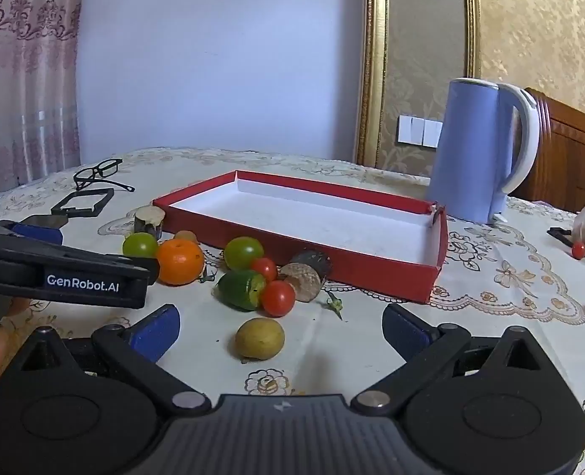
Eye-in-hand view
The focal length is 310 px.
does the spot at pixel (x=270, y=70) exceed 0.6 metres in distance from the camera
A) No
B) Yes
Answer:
B)
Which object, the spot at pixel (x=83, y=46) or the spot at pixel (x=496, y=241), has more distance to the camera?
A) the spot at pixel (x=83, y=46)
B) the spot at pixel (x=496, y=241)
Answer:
A)
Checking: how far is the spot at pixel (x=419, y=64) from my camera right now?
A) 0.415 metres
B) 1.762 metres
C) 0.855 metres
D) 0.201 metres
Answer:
C)
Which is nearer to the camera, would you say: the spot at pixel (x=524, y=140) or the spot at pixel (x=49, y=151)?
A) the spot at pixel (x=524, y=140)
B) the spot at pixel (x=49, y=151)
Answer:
A)
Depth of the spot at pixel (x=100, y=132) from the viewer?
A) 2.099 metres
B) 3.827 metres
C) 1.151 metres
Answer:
C)
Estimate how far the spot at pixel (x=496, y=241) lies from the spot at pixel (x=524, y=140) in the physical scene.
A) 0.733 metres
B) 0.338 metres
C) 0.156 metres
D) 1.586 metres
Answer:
C)
